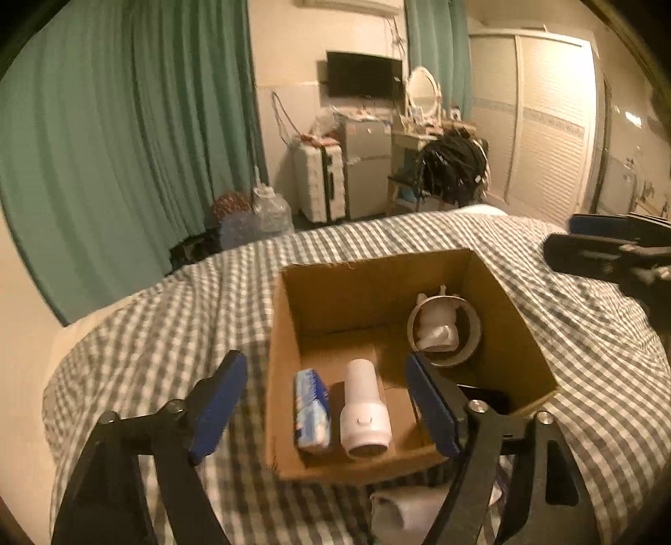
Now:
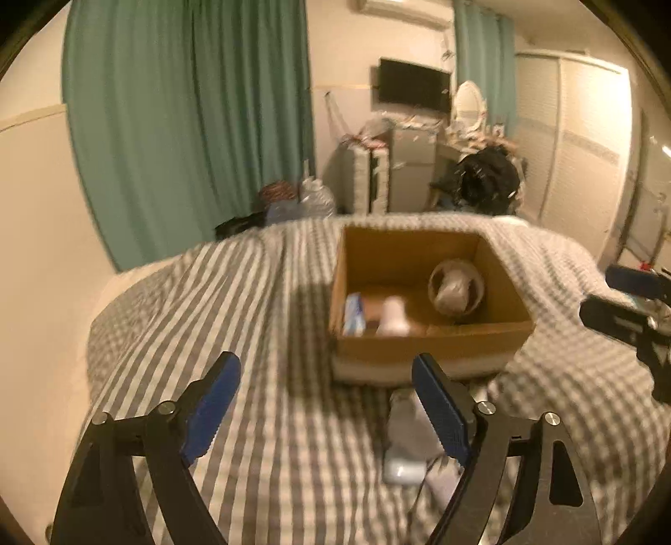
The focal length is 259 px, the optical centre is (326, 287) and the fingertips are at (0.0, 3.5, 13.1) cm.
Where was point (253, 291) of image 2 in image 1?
[178, 368]
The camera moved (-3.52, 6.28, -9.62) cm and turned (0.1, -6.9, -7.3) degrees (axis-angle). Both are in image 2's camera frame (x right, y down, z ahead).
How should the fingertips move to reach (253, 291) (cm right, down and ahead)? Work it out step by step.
Same point in image 1: (178, 368)
Lens distortion: too large to triangulate
Depth by eye ≈ 33.9 cm
Right of the camera ≈ -9.8 cm
Down from the camera ≈ 0.5 cm
Offset = (right, down, depth) − fingertips = (-9.8, 0.5, 33.9) − (0.0, 3.5, 13.1) = (-9.8, -3.0, 20.8) cm
Would closing now pinch that exact spot? no
